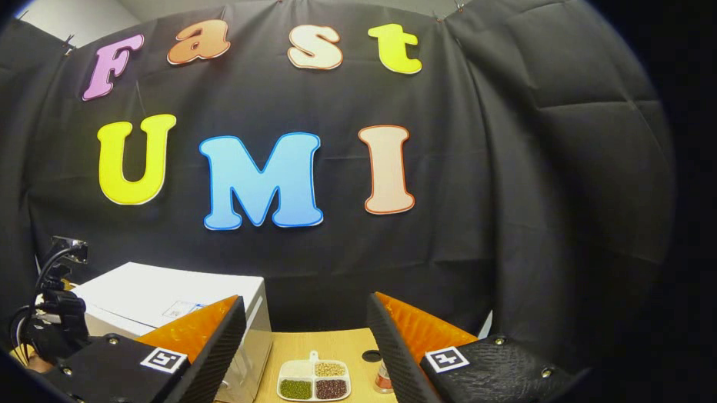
d(the spot at pixel (308, 291), the spot at pixel (305, 71)) (meters) = 0.727
estimated depth of the spot at pixel (284, 27) (meters) = 0.590
measured distance the spot at pixel (121, 301) to the spot at pixel (137, 284) (meters) = 0.085
depth at the spot at pixel (305, 71) (meters) = 0.616
the spot at pixel (121, 301) camera depth (meters) = 0.237
camera range to the spot at pixel (385, 21) (meters) = 0.691
